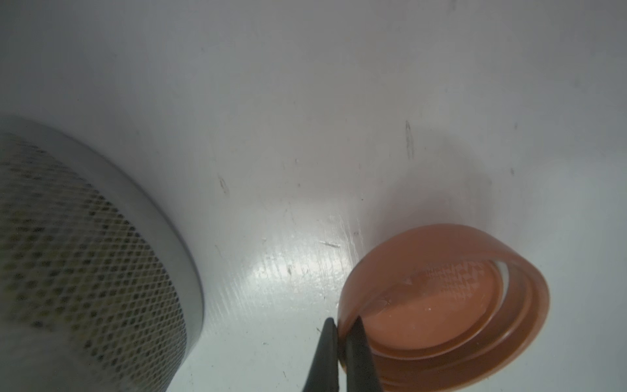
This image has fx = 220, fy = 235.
1. What's the 3D distance the point at 349,238 to the orange-brown lid at pixel 441,298?
A string stretched from the point at 349,238 to the orange-brown lid at pixel 441,298 would measure 5 cm.
2. Not the pixel distance, the real one: how far is the point at 431,368 from the point at 536,247?
A straight line from the point at 431,368 to the point at 536,247 would be 8 cm long.
3. Please report the distance between the lens and the point at 349,238.
The depth at the point at 349,238 is 12 cm.
4. The point at 380,364 and the point at 516,69: distance?
The direct distance between the point at 380,364 and the point at 516,69 works out to 15 cm.
5. For this image, is the orange-brown lid at pixel 441,298 less than 5.7 cm away from the camera?
nope
6. nearer the camera? the point at 516,69 or the point at 380,364
Between the point at 380,364 and the point at 516,69, the nearer to the camera turns out to be the point at 516,69.
7. Please tell me the depth of the point at 87,96 as seen from the camera.
Seen from the camera, the point at 87,96 lies at a depth of 11 cm.
8. For this image, is the point at 431,368 less than 5 cm away from the camera?
nope
